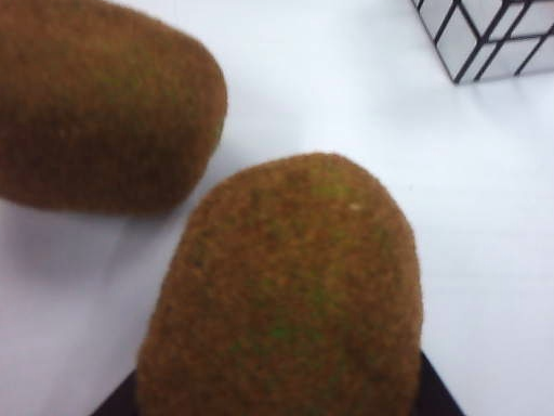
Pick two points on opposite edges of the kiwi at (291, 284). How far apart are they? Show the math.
True size: about 4.5 cm
Endpoints: (163, 284), (420, 284)
Size in pixels = 420 - 163 = 257 px
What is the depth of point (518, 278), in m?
0.157
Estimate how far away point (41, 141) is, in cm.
10.8
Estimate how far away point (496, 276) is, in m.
0.156
